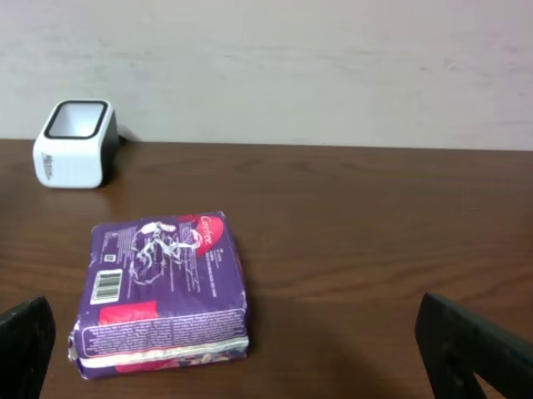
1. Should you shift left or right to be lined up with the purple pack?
left
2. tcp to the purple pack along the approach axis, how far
10.3 centimetres
